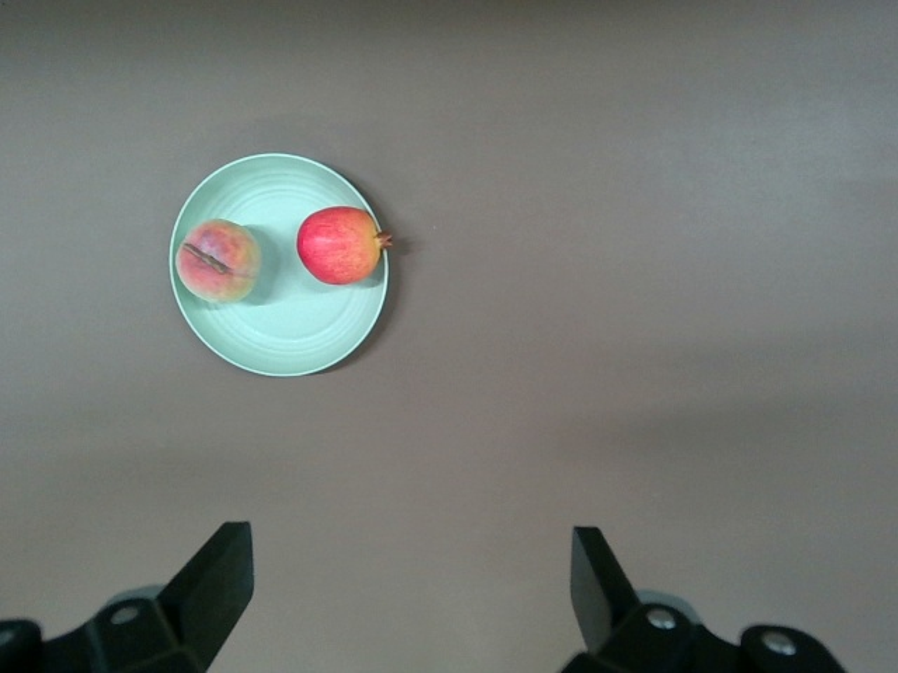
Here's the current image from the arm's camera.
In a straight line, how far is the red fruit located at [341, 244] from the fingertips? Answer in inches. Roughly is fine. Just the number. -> 15
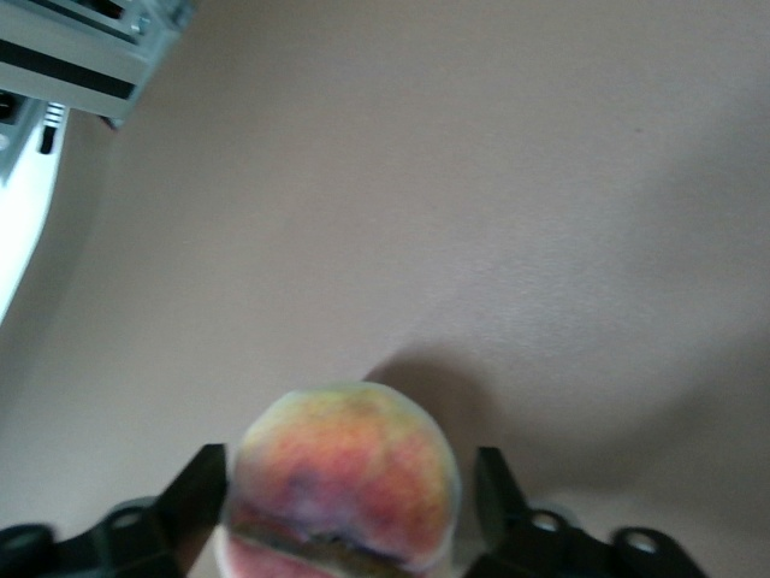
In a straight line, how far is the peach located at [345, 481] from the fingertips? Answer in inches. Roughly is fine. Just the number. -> 2
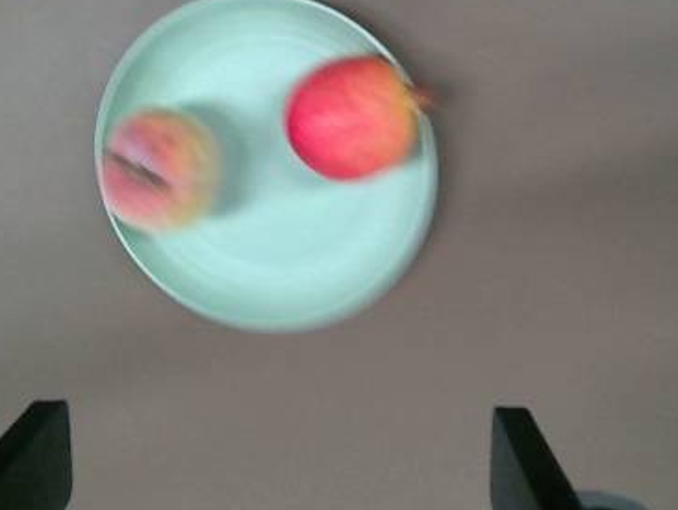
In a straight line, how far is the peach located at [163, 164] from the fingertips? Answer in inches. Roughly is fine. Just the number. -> 12
